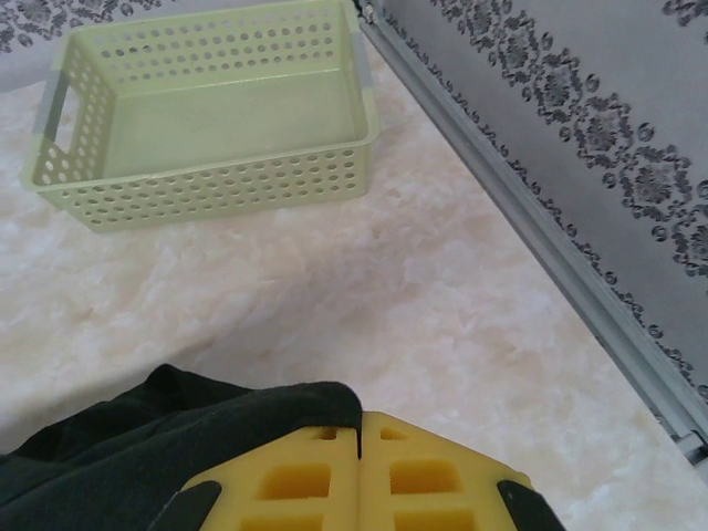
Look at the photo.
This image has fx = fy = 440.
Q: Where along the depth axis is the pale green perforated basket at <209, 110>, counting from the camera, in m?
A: 0.485m
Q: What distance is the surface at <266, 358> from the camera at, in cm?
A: 35.4cm
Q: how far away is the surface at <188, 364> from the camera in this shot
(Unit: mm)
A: 355mm
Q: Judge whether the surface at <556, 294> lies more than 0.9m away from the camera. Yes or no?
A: no
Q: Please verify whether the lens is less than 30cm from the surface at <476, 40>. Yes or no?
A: no
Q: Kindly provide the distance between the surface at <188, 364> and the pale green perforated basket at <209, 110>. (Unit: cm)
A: 28.9cm
